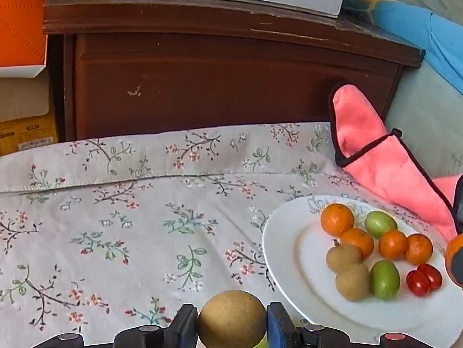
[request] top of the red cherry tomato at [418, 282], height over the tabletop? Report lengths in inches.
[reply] About 0.8 inches.
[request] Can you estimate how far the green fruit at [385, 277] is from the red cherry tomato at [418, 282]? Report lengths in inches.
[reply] About 1.8 inches.
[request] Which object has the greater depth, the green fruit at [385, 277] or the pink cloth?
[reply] The pink cloth.
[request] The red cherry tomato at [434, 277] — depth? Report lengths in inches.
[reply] About 12.2 inches.
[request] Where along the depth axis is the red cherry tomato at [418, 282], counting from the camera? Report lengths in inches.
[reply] About 11.9 inches.
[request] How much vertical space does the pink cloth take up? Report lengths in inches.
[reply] About 3.4 inches.
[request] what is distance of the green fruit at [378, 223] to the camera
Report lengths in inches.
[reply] About 14.0 inches.
